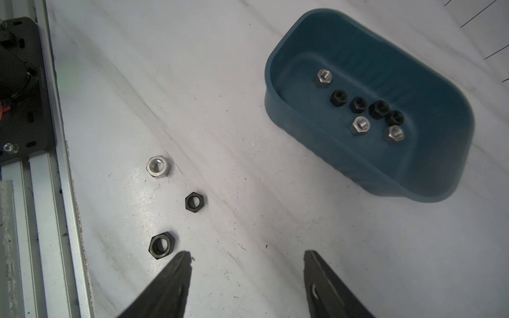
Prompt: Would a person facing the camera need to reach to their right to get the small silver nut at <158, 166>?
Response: yes

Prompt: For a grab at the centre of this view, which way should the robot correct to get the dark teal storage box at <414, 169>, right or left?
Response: right

